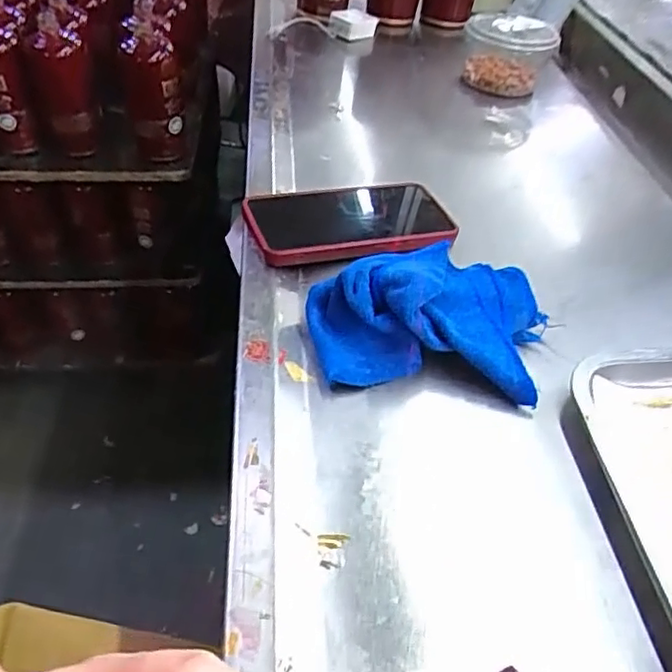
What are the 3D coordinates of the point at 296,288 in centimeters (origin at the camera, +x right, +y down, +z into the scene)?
(-3.0, -3.6, 46.7)

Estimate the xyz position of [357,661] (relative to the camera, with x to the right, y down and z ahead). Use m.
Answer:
(0.010, 0.146, 0.279)

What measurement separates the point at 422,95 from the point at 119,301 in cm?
64.4

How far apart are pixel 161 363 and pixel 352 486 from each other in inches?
35.92

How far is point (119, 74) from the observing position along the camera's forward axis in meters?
0.868

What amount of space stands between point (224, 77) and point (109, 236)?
973 millimetres

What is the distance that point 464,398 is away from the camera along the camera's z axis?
411mm

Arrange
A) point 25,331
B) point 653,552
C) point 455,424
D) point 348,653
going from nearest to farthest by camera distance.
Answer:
1. point 348,653
2. point 653,552
3. point 455,424
4. point 25,331

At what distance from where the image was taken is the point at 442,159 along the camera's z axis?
3.166ft

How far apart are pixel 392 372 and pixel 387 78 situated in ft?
2.085

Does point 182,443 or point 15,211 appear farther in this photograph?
point 182,443

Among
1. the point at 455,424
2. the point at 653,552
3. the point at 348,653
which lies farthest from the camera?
the point at 455,424

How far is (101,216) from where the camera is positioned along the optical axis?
3.355ft

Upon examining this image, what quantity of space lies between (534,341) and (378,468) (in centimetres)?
16.5

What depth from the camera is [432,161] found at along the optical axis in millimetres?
975

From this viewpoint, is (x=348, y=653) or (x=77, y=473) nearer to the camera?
(x=348, y=653)

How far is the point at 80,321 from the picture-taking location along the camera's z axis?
3.815 feet

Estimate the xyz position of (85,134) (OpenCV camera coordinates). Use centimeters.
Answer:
(-37.0, -29.7, 90.6)

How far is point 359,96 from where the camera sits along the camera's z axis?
94.2cm

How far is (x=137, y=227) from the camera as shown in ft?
3.376

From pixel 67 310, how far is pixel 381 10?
29.96 inches

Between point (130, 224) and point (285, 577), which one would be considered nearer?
point (285, 577)

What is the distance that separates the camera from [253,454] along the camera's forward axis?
347 mm
